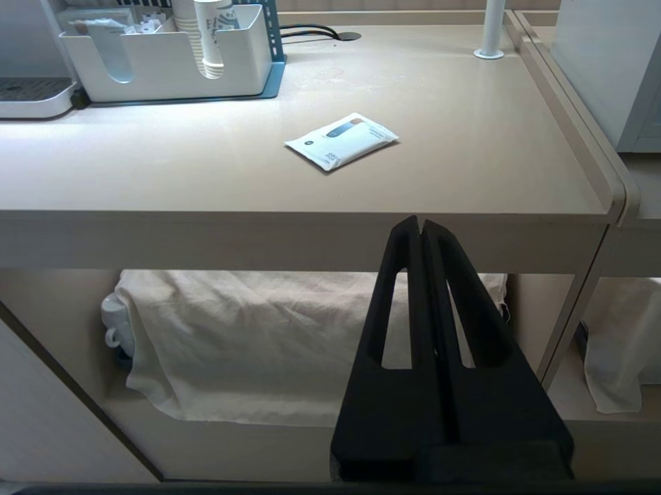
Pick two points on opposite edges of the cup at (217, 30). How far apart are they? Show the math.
Physical size ≈ 5.6 cm
Edge pixels: (200, 33), (238, 27)
Size in the image = √((238 - 200)² + (33 - 27)²) = 38 px
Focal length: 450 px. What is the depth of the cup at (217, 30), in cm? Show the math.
Distance from the camera = focal length · physical size / size in the image = 450 · 5.6 / 38 = 66.3 cm
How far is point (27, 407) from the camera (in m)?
0.86
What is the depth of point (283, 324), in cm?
82.6
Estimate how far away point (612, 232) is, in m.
0.51
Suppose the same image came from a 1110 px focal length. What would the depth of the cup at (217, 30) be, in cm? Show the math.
Distance from the camera = focal length · physical size / size in the image = 1110 · 5.6 / 38 = 163.6 cm
